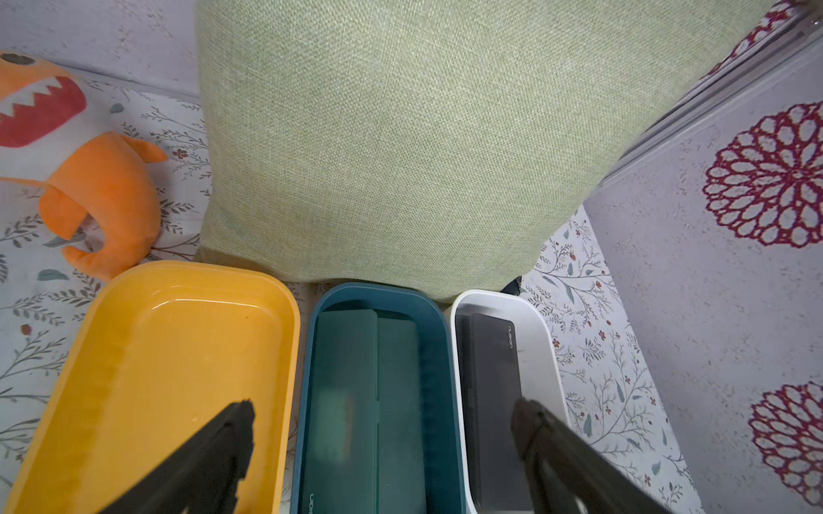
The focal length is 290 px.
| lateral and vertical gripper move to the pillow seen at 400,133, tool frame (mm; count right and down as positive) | (6, -68) |
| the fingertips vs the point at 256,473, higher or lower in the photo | higher |
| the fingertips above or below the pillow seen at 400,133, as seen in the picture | below |
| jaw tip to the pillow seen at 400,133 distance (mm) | 166 |
